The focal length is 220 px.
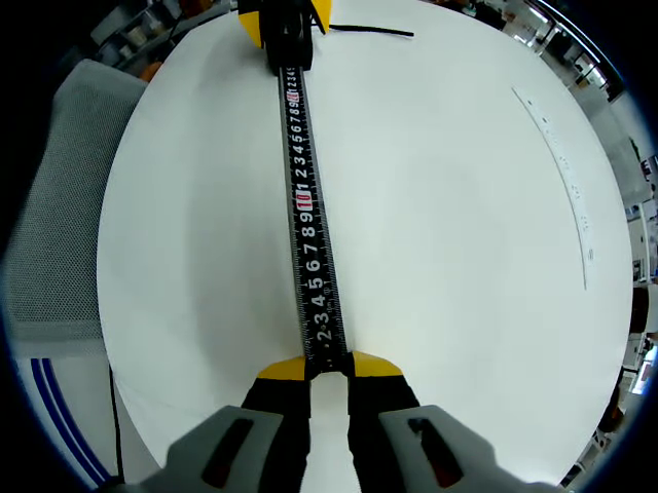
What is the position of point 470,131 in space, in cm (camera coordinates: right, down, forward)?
(12.9, -11.2, 14.6)

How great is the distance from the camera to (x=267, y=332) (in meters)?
0.128

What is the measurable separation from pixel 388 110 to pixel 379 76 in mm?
54

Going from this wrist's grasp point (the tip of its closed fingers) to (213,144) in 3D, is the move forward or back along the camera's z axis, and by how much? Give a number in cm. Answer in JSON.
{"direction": "forward", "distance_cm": 2.5}

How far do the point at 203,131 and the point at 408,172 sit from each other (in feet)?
0.599

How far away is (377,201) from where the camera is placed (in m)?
0.138

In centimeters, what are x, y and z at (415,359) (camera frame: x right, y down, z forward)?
(5.7, 7.0, 12.3)

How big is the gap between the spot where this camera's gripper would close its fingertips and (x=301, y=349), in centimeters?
2.2

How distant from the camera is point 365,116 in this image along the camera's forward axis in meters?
0.148

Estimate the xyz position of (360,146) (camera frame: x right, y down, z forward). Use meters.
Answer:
(0.022, -0.078, 0.144)

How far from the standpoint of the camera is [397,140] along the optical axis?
14.4 cm

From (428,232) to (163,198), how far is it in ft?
0.700

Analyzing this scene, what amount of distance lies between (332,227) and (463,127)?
15.5 cm

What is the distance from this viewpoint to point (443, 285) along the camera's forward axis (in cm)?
12.9

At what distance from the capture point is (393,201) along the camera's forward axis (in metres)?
0.138

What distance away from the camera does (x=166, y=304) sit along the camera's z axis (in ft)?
0.434

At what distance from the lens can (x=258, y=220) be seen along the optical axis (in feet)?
0.455

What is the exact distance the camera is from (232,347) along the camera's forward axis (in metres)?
0.127

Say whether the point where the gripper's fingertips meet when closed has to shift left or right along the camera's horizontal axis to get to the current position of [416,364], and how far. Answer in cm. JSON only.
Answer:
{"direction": "right", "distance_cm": 5.4}

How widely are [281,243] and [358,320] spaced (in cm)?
6.8

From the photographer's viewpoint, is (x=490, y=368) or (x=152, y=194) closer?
(x=490, y=368)

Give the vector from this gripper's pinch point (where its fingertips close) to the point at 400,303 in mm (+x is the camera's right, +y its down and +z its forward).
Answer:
(40, -30, 3)

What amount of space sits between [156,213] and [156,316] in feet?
0.291

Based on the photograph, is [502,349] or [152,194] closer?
[502,349]
